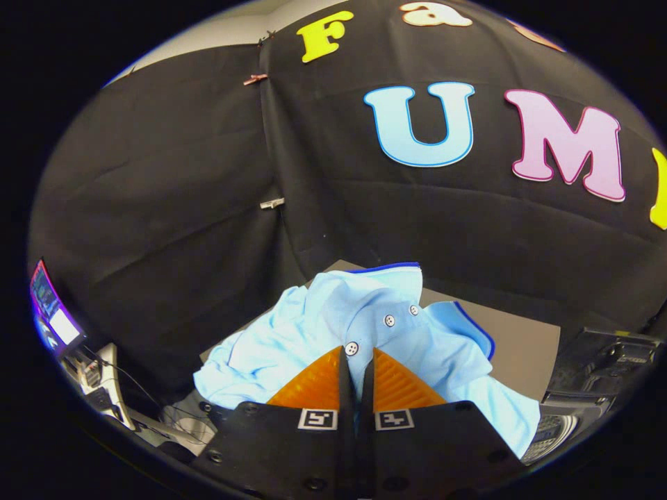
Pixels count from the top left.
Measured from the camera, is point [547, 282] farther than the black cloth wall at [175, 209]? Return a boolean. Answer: False
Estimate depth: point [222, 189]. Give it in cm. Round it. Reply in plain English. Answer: About 81 cm.
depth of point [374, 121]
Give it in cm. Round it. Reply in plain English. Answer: That's 59 cm.
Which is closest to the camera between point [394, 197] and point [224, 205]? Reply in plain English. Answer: Pretty sure it's point [394, 197].
